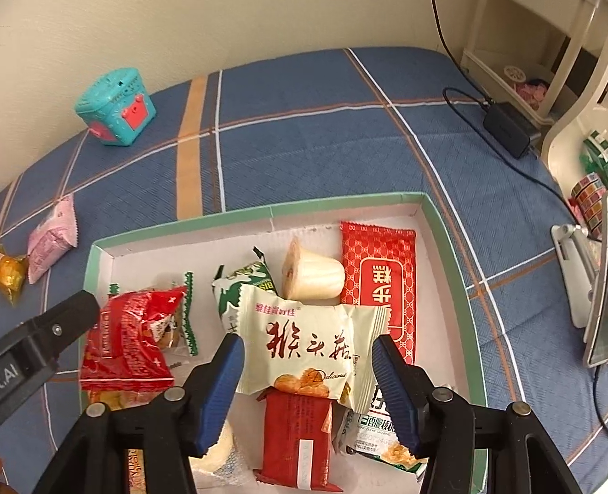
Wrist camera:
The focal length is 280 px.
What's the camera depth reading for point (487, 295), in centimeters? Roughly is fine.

Point (487, 295) sits about 19 centimeters away.

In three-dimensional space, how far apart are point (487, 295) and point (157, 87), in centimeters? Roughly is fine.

Approximately 51 centimeters.

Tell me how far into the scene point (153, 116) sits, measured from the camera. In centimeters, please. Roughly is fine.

Roughly 32 centimeters from the viewpoint.

